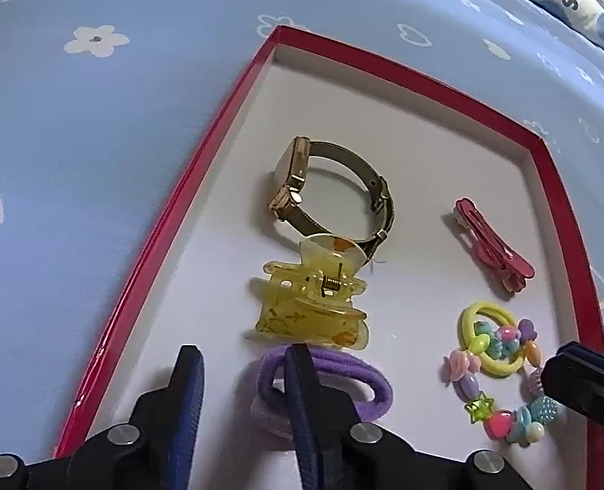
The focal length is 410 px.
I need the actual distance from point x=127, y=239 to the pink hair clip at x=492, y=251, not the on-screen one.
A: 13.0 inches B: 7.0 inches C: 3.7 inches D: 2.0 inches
B
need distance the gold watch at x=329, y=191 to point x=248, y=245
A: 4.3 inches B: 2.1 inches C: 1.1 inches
B
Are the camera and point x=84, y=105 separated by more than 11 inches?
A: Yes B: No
B
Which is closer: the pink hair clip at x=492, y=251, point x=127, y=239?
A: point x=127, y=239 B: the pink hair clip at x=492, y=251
A
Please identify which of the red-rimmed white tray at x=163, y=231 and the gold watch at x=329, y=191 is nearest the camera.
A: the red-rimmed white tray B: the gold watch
A
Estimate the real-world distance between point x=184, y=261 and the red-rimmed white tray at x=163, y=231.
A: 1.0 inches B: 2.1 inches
A
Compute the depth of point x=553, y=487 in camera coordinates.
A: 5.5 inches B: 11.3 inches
A
